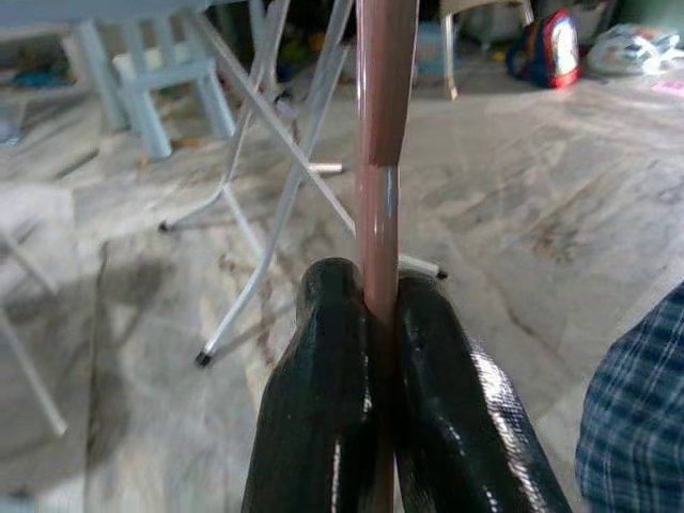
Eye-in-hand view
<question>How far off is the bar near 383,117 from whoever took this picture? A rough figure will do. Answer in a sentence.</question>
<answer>It's 74 millimetres away.</answer>
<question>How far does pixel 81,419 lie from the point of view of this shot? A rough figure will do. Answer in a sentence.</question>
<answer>The depth is 861 millimetres.</answer>
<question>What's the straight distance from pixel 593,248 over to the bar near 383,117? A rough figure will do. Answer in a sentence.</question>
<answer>That's roughly 1268 millimetres.</answer>
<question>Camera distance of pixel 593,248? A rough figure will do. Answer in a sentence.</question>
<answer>I'd say 1156 millimetres.</answer>
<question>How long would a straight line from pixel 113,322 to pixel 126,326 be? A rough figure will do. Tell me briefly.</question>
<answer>Just about 37 millimetres.</answer>
